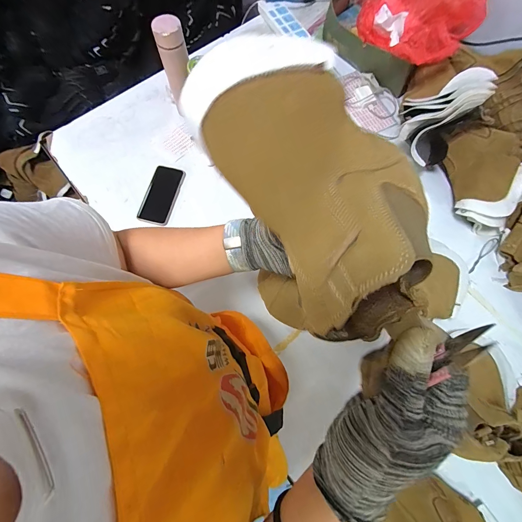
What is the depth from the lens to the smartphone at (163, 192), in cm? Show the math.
Edges: (171, 167), (150, 223)
True span parallel to the image plane ≈ 15.7 cm
Span in the image = √((171 − 150)² + (223 − 167)²) = 60 px
Focal length ≈ 290 px
Depth = focal length × true span ÷ span in the image = 290 × 15.7 ÷ 60 = 75.9 cm
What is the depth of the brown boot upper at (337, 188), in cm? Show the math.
Edges: (242, 34), (374, 339)
True span parallel to the image plane ≈ 26.5 cm
Span in the image = √((374 − 242)² + (339 − 34)²) = 332 px
Depth = focal length × true span ÷ span in the image = 290 × 26.5 ÷ 332 = 23.1 cm
